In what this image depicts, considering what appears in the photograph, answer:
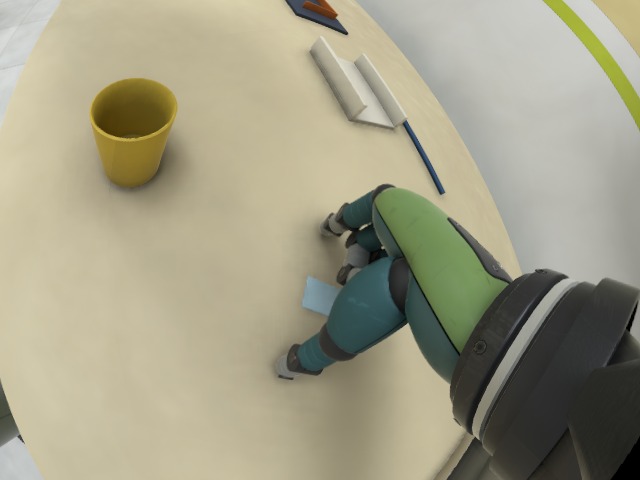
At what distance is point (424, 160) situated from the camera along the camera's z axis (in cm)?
39.9

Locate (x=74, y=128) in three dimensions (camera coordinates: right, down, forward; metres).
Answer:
(-0.181, -0.082, 0.129)

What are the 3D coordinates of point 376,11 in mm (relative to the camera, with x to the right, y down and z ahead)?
(238, -964, 840)

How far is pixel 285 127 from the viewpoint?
25.0 cm

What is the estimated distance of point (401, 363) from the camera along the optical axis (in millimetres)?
225

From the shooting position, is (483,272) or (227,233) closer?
(483,272)

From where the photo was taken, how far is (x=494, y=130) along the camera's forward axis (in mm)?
666

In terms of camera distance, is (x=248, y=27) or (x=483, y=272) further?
(x=248, y=27)

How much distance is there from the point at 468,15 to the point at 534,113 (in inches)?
16.08

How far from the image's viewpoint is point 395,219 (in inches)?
4.36

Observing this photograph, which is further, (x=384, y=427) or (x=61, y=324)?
(x=384, y=427)

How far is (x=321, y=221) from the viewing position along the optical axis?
0.232 metres

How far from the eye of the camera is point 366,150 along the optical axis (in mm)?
316

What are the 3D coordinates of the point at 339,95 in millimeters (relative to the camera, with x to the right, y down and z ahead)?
(26, -190, 321)

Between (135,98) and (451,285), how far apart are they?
0.193 meters

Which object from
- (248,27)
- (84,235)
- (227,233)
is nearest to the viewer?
(84,235)

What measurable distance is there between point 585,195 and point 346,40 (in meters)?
0.744

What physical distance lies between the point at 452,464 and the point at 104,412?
0.325 metres

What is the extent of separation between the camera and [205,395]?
0.131 meters

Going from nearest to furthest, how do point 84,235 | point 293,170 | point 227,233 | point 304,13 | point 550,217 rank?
point 84,235, point 227,233, point 293,170, point 304,13, point 550,217

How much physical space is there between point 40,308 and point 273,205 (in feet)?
0.596

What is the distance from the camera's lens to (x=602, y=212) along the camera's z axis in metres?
0.453

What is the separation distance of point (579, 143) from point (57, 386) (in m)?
1.008
